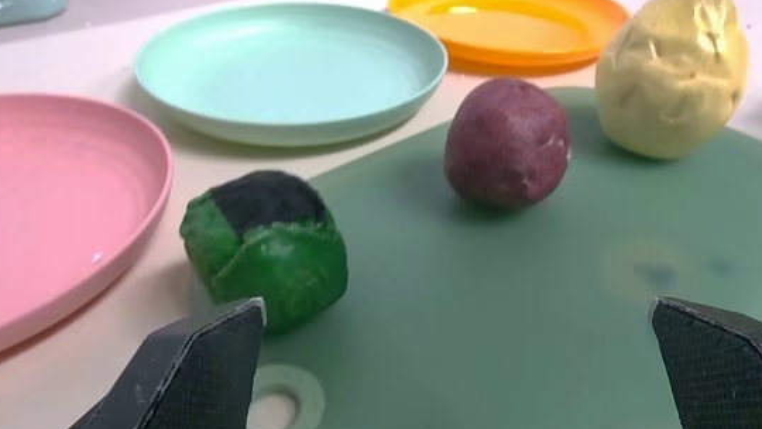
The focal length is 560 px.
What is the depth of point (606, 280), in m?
0.228
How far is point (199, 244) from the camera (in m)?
0.177
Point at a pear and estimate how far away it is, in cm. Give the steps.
Pixel: (672, 72)
Edges: (641, 9), (730, 116)
Span in the image = √((730 - 641)² + (116 - 9)²) = 139 px
Actual span ≈ 6.8 cm
Depth = focal length · actual span / span in the image = 560 · 6.8 / 139 = 27.4 cm
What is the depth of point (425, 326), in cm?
20.6
